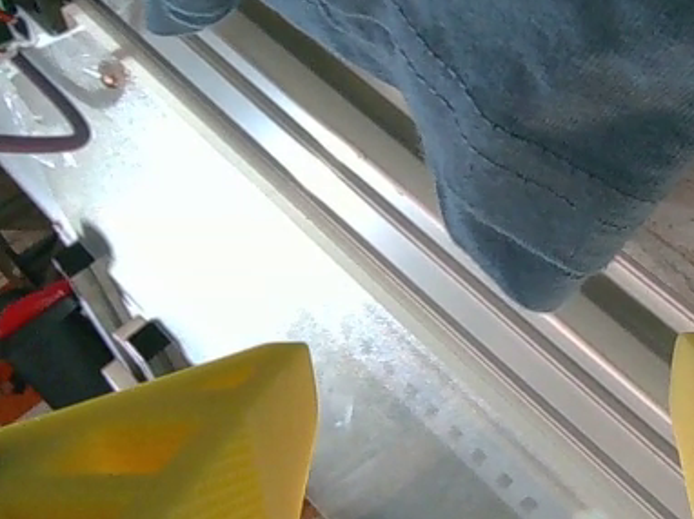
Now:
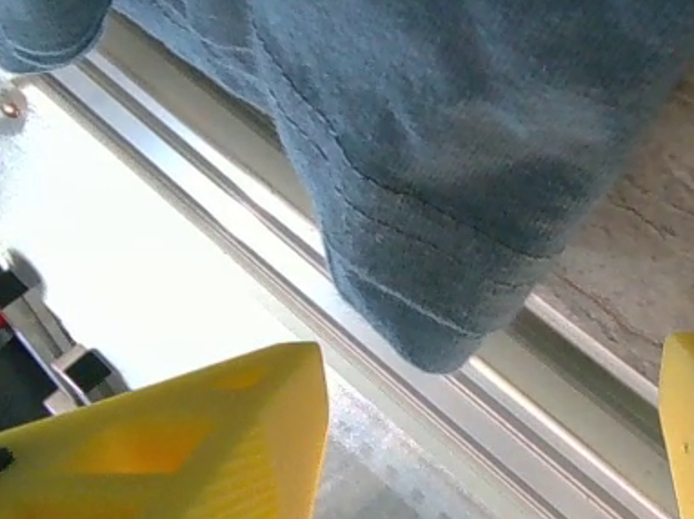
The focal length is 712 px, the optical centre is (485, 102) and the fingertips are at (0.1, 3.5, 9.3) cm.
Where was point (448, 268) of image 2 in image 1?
[560, 210]
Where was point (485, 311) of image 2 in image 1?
[591, 250]
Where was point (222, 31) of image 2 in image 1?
[350, 0]
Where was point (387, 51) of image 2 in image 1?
[527, 10]
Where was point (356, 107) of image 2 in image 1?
[490, 62]
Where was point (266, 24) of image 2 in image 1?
out of view
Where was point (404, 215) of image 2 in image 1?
[524, 160]
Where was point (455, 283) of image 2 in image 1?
[565, 225]
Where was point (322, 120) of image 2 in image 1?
[453, 75]
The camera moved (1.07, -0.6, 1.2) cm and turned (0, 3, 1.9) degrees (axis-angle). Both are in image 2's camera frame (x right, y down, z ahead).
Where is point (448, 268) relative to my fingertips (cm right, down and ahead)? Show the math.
In image 1: (560, 210)
Lens distortion: small
Corrected for the turn = (560, 210) rotated by (0, -3, -1.9) degrees = (526, 208)
Parallax in x = 526 − 448 = 78 px
Pixels from centre = 526 − 485 = 41 px
Depth = (focal length × move right − pixels from centre × move ahead) / parallax = (712 × 1.07 − 41 × 1.2) / 78 = (761.84 − 49.2) / 78 = 712.64 / 78 = 9.1 cm
Right of the camera = (x − centre x) × depth / focal length = (448 − 485) × 9.1 / 712 = -0.5 cm
Down from the camera = (y − centre y) × depth / focal length = (268 − 102) × 9.1 / 712 = 2.1 cm
Offset = (right, down, depth) − fingertips = (-0.5, 2.1, 9.1) − (0.1, 3.5, 9.3) = (-0.6, -1.4, -0.2) cm
Would closing now pinch that exact spot? maybe
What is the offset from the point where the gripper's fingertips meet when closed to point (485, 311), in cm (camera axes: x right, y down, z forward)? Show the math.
In image 1: (591, 250)
Lens distortion: small
Corrected for the turn = (591, 250) rotated by (0, -3, -1.9) degrees = (558, 246)
Parallax in x = 558 − 485 = 73 px
Pixels from centre = 558 − 485 = 73 px
Depth = (focal length × move right − pixels from centre × move ahead) / parallax = (712 × 1.07 − 73 × 1.2) / 73 = (761.84 − 87.6) / 73 = 674.24 / 73 = 9.2 cm
Right of the camera = (x − centre x) × depth / focal length = (485 − 485) × 9.2 / 712 = 0.0 cm
Down from the camera = (y − centre y) × depth / focal length = (311 − 102) × 9.2 / 712 = 2.7 cm
Offset = (right, down, depth) − fingertips = (0.0, 2.7, 9.2) − (0.1, 3.5, 9.3) = (-0.1, -0.8, -0.1) cm
Would closing now pinch that exact spot? yes
